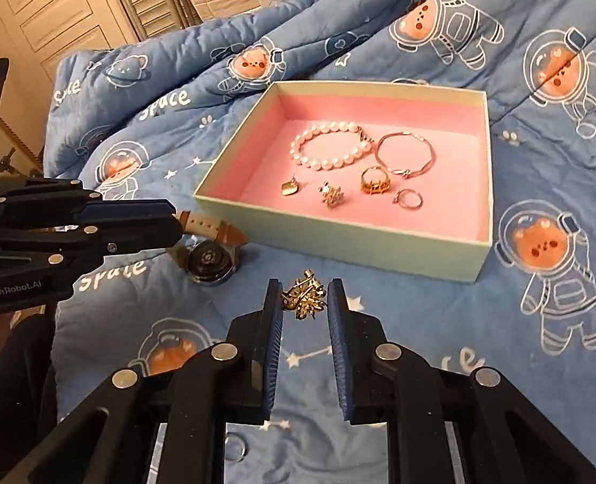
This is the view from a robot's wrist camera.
How long would a straight line from the spot at pixel (359,183) to the spot at pixel (565,90) be (mm)? Reply in plain English. It's about 214 mm.
How far from the camera would you say the spot at pixel (275,131) is (mm)? Reply in plain English. The camera is 315 mm from the spot at pixel (275,131).
Please compute the straight-line distance between the spot at pixel (284,233) and the spot at pixel (61,337). Measure in mm. Reply in plain English. It's about 225 mm.
Find the depth of the spot at pixel (268,146). Measure in mm. Reply in plain English. Its depth is about 309 mm.
